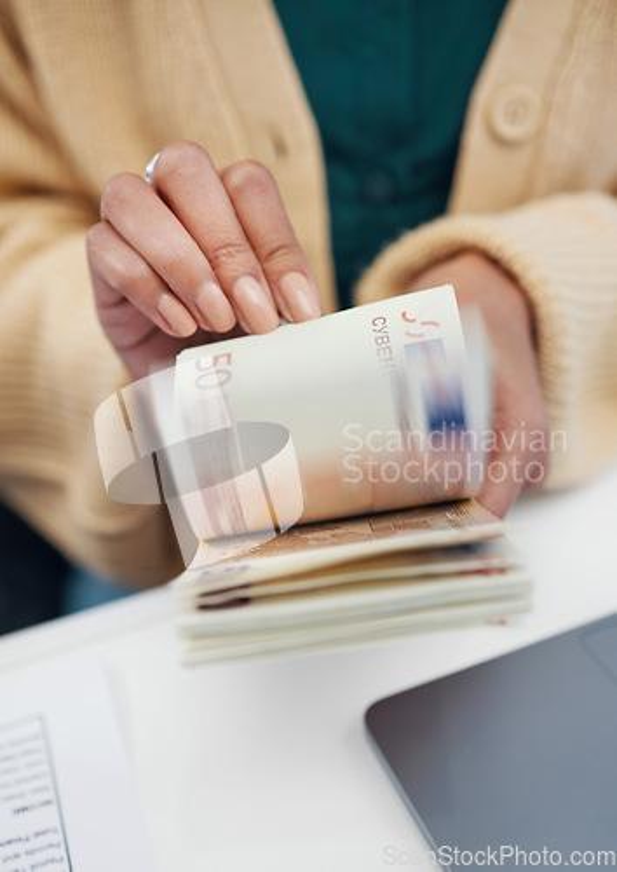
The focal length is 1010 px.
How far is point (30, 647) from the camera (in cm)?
51.4
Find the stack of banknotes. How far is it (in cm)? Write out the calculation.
Location: (335, 482)
Edge pixels: (185, 660), (474, 318)
Apparent size = √((474 - 185)² + (660 - 318)²) = 448 px
Physical size ≈ 17.7 cm
Depth = focal length · physical size / apparent size = 1010 · 17.7 / 448 = 39.9 cm
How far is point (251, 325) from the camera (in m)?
0.41
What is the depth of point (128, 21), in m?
0.52
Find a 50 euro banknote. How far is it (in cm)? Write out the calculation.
Location: (333, 415)
Edge pixels: (166, 468), (487, 370)
Apparent size = √((487 - 166)² + (468 - 370)²) = 336 px
Physical size ≈ 12.9 cm
Depth = focal length · physical size / apparent size = 1010 · 12.9 / 336 = 38.8 cm
